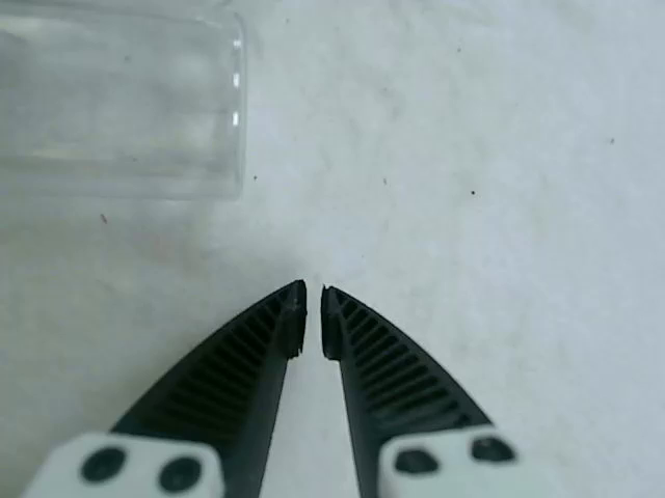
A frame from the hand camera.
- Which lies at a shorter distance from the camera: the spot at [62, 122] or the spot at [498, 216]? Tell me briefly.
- Should be the spot at [62, 122].
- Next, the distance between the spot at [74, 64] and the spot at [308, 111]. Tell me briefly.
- Around 6.9 cm.
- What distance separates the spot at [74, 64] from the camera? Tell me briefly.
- It's 13.4 cm away.
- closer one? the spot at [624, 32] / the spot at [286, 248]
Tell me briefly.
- The spot at [286, 248] is closer to the camera.
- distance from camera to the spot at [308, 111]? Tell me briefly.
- Close to 15.4 cm.
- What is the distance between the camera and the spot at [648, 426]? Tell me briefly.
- Its depth is about 18.8 cm.
